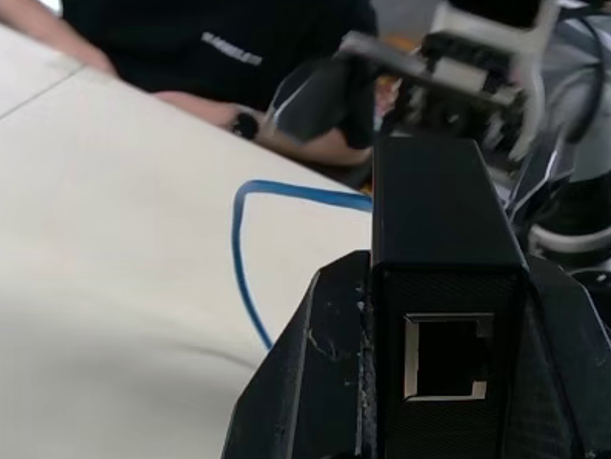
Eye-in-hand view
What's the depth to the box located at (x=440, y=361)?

78 mm.

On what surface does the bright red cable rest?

The cable is blue; a pale tabletop.

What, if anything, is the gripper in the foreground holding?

A black box with a square port.

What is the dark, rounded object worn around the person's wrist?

It appears to be a black wristwatch.

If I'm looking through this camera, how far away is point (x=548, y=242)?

335 mm.

